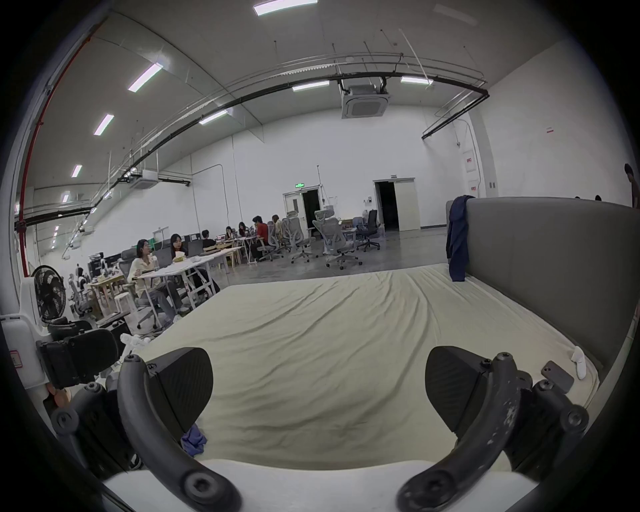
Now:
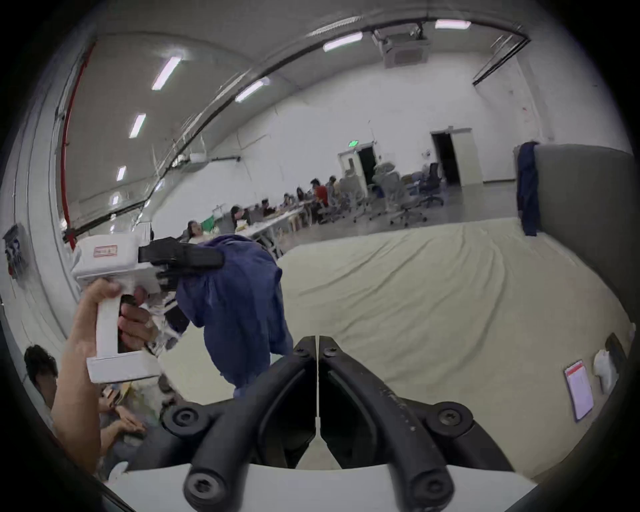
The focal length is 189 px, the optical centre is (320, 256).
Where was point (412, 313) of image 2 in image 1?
[332, 360]
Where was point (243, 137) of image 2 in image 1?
[195, 163]
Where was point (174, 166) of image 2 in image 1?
[126, 178]
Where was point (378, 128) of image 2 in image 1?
[325, 172]
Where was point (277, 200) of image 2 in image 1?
[219, 232]
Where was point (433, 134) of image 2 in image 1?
[376, 182]
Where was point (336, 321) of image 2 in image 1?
[259, 366]
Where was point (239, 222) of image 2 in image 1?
[177, 253]
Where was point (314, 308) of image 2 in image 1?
[240, 351]
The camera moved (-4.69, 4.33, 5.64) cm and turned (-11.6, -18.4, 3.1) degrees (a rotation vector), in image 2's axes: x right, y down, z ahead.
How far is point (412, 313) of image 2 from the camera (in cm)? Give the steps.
Match in image 1: (332, 360)
Lens distortion: too large to triangulate
Depth ≈ 56.0 cm
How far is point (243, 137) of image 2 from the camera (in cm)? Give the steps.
Match in image 1: (195, 163)
Lens distortion: too large to triangulate
Depth ≈ 763.2 cm
